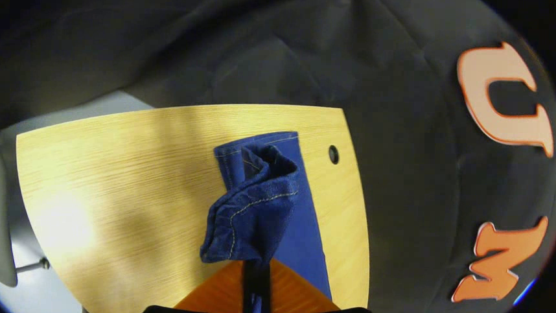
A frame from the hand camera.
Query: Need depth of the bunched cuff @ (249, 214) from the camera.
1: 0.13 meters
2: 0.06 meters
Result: 1
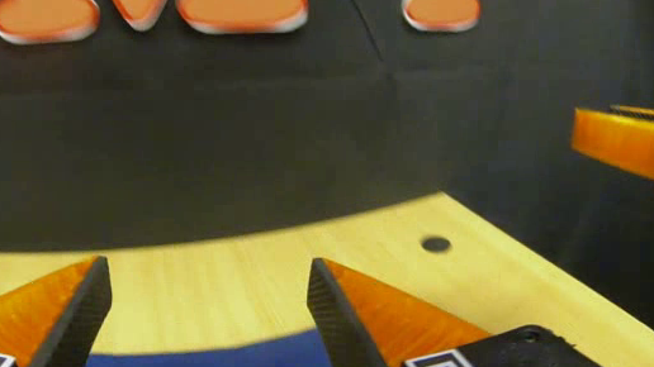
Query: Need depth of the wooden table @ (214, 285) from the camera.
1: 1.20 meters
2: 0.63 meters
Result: 2
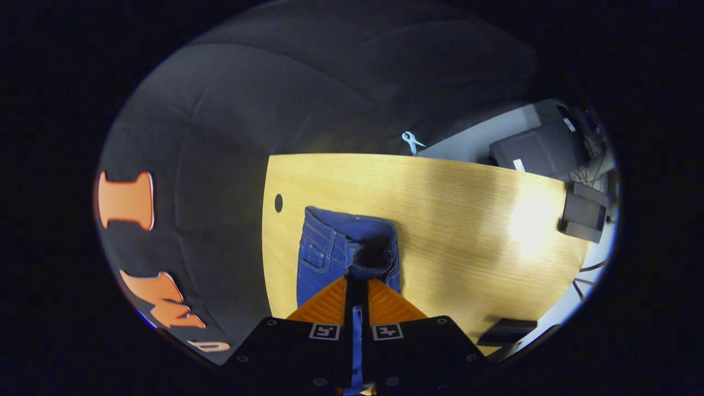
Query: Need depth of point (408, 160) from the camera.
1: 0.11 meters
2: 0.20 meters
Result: 2
